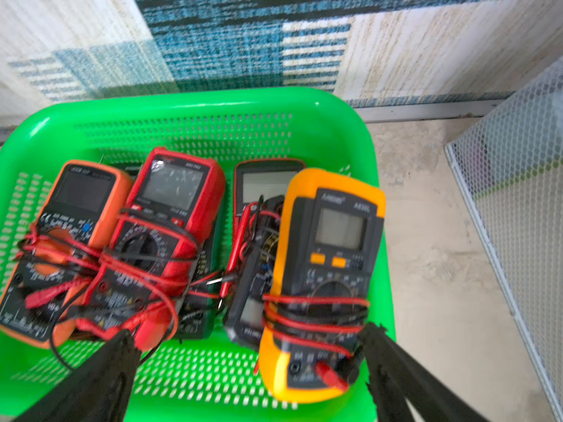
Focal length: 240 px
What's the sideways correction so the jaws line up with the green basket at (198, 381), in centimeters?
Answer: 4.4 centimeters left.
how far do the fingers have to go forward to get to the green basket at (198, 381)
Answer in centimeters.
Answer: 5.6 centimeters.
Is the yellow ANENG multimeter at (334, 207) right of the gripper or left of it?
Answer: Right.
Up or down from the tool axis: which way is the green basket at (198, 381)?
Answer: Down.
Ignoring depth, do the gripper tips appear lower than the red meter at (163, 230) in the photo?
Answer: Yes.
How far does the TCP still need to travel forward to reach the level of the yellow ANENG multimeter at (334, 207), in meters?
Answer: 0.079 meters.
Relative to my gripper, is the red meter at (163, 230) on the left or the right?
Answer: Left.
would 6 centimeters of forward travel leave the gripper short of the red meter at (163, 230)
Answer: Yes.
